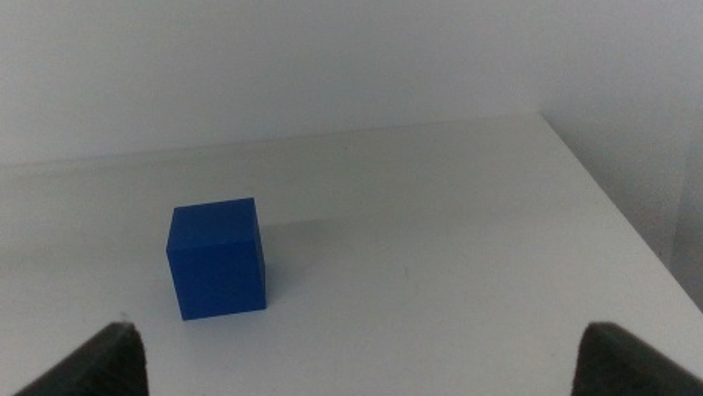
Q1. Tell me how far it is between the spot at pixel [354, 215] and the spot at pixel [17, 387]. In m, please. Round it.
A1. 0.25 metres.

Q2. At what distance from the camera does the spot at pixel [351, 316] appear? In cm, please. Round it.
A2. 41 centimetres.

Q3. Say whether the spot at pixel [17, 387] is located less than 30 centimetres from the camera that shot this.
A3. No.

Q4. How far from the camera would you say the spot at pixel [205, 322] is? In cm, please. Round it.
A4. 41 centimetres.

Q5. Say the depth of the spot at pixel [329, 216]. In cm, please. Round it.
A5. 51 centimetres.

